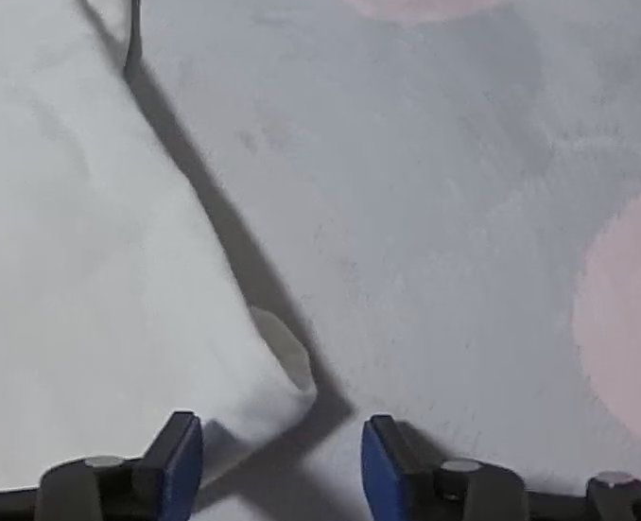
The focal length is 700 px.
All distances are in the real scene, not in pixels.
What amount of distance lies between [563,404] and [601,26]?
0.360ft

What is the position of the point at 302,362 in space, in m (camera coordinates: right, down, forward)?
(-0.004, 0.024, 0.167)

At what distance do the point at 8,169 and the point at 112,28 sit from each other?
0.07 metres

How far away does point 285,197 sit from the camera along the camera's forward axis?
0.20 meters

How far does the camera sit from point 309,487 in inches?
6.36

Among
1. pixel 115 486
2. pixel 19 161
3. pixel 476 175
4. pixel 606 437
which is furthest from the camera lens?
pixel 19 161

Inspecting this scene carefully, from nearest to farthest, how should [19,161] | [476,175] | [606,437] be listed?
[606,437], [476,175], [19,161]

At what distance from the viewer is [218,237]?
204mm

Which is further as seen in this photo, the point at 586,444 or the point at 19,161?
the point at 19,161

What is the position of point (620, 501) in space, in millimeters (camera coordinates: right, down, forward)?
(39, 31, 82)

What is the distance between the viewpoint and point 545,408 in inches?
5.87

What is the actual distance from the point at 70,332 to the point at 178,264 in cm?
4.0

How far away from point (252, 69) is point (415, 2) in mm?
57

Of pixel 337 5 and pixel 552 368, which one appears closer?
pixel 552 368

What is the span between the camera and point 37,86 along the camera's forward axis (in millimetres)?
250

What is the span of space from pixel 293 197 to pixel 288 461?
75mm

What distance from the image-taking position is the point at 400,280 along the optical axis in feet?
0.58

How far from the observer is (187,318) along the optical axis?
0.586 feet

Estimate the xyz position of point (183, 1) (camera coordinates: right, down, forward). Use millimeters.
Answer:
(-52, -99, 255)

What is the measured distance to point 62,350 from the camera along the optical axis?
0.19 m

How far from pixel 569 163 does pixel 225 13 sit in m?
0.14

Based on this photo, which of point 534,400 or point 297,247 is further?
point 297,247

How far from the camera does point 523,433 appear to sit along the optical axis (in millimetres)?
149
